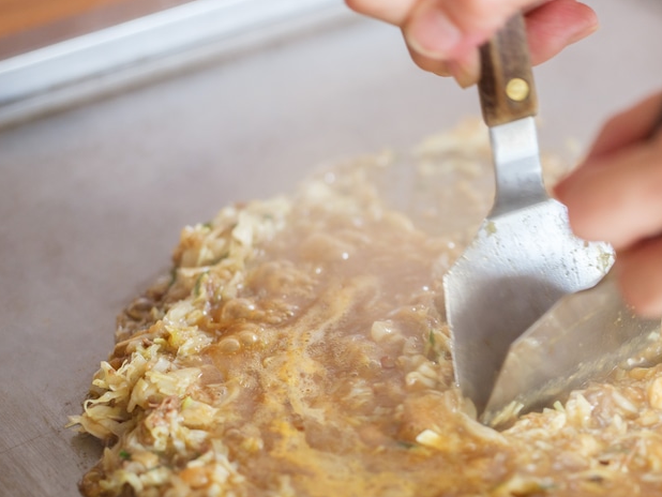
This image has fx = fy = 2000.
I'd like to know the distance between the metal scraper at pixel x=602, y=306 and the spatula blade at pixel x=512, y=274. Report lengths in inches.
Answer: ~1.3 in
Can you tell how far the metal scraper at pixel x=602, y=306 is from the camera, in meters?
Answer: Approximately 0.652 m.
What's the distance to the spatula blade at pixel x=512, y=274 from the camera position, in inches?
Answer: 26.0 in or so.
